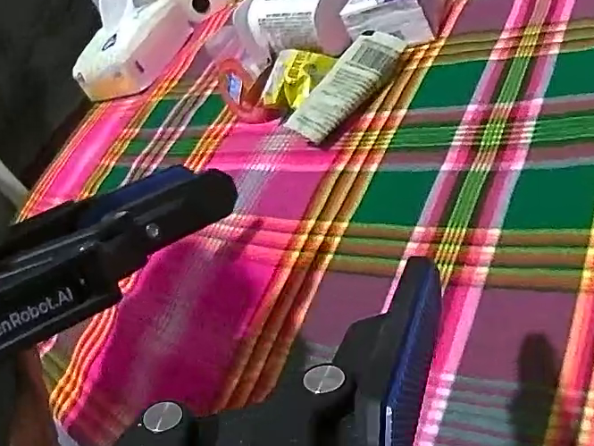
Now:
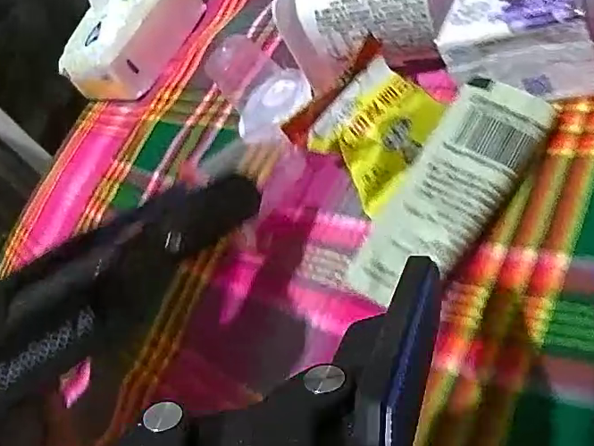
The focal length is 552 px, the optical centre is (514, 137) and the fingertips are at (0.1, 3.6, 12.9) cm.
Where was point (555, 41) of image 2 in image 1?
[401, 9]
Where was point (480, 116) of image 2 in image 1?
[365, 48]
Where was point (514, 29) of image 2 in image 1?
[379, 2]
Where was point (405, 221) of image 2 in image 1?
[320, 97]
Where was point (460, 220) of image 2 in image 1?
[349, 94]
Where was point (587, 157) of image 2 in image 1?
[423, 67]
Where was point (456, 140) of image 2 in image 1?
[352, 59]
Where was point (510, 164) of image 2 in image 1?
[378, 68]
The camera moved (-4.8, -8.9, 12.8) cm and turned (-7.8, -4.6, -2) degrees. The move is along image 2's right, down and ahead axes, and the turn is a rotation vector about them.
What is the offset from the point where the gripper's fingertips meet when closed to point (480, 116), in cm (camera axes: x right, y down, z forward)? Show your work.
Same point in image 1: (365, 48)
Lens distortion: small
With the camera's turn undone = (365, 48) rotated by (7.8, 4.6, 2) degrees = (412, -33)
Shift in y = -33 − 116 = -149 px
Pixels from centre = -33 − 137 = -170 px
Depth = (focal length × move down − pixels from centre × move ahead) ÷ shift = (552 × (-8.9) − (-170) × 12.8) ÷ (-149) = (-4912.8 − (-2176)) ÷ (-149) = -2736.8 ÷ (-149) = 18.4 cm
Right of the camera = (x − centre x) × depth ÷ focal length = (480 − 514) × 18.4 ÷ 552 = -1.1 cm
Down from the camera = (y − centre y) × depth ÷ focal length = (116 − 137) × 18.4 ÷ 552 = -0.7 cm
From the fingertips = (right, down, depth) − fingertips = (-1.1, -0.7, 18.4) − (0.1, 3.6, 12.9) = (-1.2, -4.3, 5.5) cm
If I closed now, would that point be between the fingertips? no
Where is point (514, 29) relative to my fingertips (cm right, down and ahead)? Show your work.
Same point in image 1: (379, 2)
Lens distortion: too large to triangulate
Estimated depth ≈ 17.2 cm
Right of the camera = (x − centre x) × depth ÷ focal length = (514 − 514) × 17.2 ÷ 552 = 0.0 cm
Down from the camera = (y − centre y) × depth ÷ focal length = (29 − 137) × 17.2 ÷ 552 = -3.4 cm
From the fingertips = (right, down, depth) − fingertips = (0.0, -3.4, 17.2) − (0.1, 3.6, 12.9) = (-0.1, -7.0, 4.3) cm
If I closed now, would that point be between the fingertips? no
